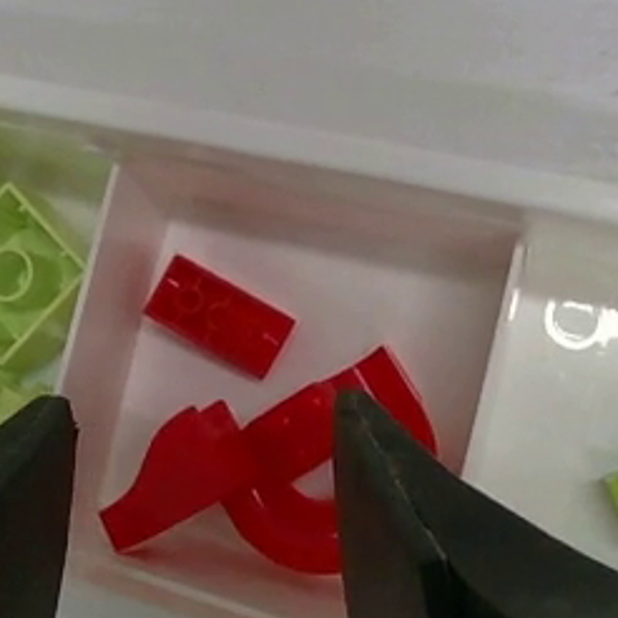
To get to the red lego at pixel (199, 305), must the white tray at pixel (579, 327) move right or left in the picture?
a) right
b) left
b)
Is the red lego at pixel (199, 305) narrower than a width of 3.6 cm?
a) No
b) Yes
b)
